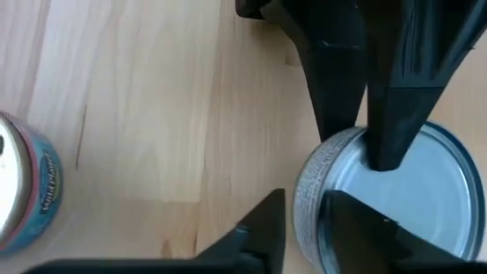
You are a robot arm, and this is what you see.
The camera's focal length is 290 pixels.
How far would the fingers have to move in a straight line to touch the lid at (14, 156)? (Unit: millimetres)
That's about 117 millimetres.
